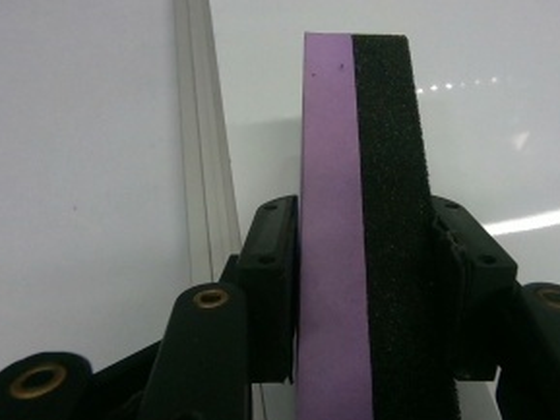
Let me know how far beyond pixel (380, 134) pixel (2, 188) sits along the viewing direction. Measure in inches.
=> 3.3
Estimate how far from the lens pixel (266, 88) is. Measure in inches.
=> 7.2
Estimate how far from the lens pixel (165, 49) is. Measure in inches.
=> 8.4
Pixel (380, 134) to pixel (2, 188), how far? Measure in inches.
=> 6.3
